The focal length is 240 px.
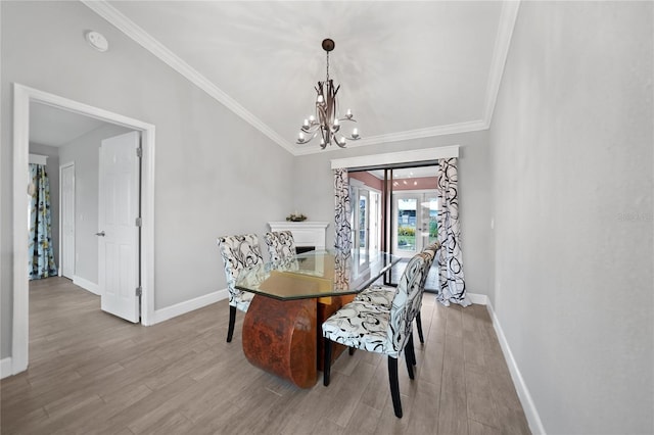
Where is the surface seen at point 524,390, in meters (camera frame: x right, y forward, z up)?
(1.26, 1.54, -1.11)

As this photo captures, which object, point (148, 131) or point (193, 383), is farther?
point (148, 131)

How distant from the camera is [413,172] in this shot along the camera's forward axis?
4.16m

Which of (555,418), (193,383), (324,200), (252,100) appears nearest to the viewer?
(555,418)

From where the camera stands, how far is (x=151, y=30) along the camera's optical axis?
2535 mm

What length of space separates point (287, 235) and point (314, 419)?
2.18m

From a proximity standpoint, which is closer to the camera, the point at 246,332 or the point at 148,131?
the point at 246,332

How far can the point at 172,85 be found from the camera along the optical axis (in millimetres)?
2922

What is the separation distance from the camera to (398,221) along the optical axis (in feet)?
14.5

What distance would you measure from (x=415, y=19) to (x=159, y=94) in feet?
9.29

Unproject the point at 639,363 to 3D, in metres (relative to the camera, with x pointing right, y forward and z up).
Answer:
(0.83, 0.64, -0.39)

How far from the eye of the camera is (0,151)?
1.83m

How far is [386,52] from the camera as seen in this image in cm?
253

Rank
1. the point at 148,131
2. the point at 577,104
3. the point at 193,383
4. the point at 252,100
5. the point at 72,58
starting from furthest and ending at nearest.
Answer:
the point at 252,100, the point at 148,131, the point at 72,58, the point at 193,383, the point at 577,104

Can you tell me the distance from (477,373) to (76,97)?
4.19m

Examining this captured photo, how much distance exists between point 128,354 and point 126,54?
2973mm

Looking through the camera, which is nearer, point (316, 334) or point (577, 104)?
point (577, 104)

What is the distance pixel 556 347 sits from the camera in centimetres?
113

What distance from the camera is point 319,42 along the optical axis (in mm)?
2541

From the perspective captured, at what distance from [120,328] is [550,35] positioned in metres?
4.25

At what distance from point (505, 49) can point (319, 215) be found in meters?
3.44

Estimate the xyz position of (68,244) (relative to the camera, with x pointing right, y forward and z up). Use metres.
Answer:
(-4.76, 4.45, -0.50)

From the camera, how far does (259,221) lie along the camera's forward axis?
4.21 m
